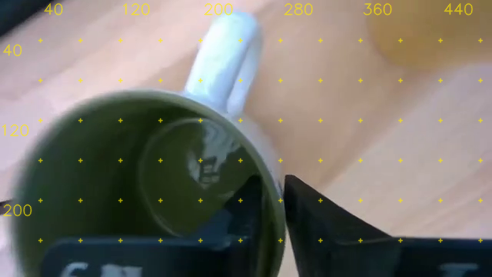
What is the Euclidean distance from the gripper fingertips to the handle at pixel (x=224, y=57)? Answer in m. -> 0.057 metres
